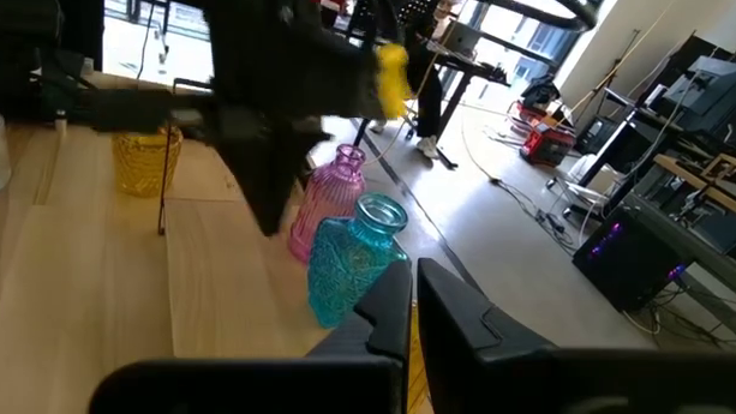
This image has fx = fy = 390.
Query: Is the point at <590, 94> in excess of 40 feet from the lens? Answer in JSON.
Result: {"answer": false}
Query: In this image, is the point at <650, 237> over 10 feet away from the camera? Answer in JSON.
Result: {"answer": false}
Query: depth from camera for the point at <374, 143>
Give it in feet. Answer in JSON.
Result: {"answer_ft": 10.1}
